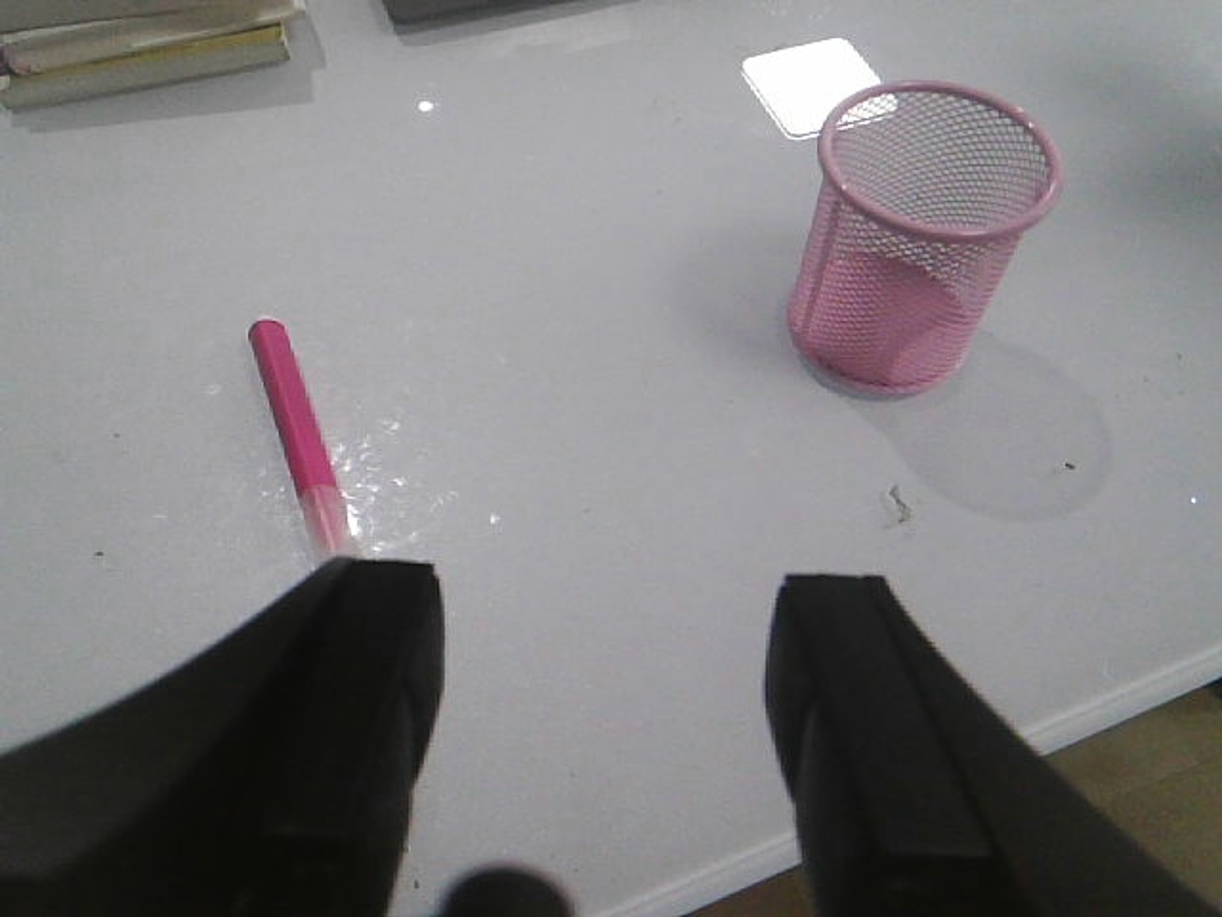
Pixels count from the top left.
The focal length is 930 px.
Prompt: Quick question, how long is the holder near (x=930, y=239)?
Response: 0.124 metres

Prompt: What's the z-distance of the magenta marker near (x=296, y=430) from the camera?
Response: 0.375 metres

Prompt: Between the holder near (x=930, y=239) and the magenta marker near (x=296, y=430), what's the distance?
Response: 0.251 metres

